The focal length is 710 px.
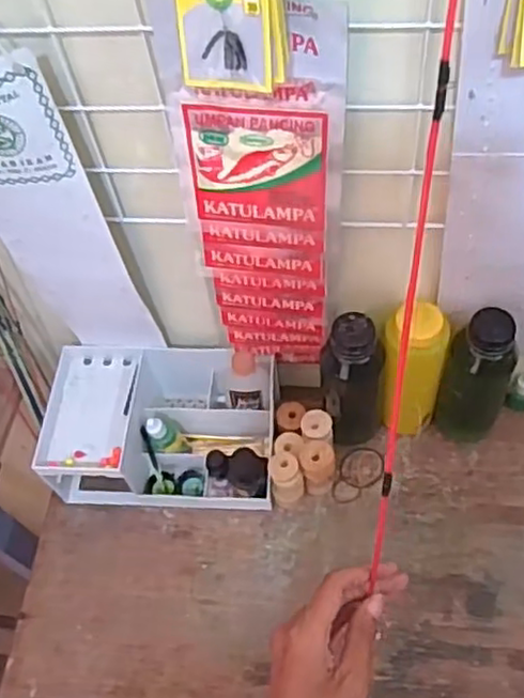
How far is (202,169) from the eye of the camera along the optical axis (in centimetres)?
51.9

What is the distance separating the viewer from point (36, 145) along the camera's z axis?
49.9cm

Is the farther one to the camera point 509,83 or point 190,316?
point 190,316

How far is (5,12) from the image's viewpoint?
46.4 cm

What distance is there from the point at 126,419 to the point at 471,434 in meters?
0.37

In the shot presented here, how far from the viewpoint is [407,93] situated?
0.47 m

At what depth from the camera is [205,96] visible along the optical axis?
47.7 cm

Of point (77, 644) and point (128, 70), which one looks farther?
point (77, 644)

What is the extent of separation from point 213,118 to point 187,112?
0.02 meters

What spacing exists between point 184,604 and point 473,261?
0.43 meters

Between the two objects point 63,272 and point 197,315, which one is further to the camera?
point 197,315

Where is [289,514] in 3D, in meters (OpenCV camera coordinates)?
(0.029, 0.175, 0.746)

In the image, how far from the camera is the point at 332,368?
0.68 metres

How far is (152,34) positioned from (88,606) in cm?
54.0

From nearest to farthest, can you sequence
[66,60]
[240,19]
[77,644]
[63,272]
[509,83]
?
[240,19]
[509,83]
[66,60]
[63,272]
[77,644]

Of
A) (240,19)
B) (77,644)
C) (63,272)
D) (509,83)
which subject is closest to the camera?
(240,19)

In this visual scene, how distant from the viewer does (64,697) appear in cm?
67.5

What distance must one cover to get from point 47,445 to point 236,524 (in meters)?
0.21

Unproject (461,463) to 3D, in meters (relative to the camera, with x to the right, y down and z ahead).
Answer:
(0.215, 0.123, 0.757)

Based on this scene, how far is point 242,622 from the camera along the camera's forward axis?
0.70 m

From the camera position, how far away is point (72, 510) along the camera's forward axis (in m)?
0.77

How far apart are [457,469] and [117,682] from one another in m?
0.40

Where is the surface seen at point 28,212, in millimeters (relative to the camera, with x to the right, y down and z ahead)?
(-181, -106, 559)
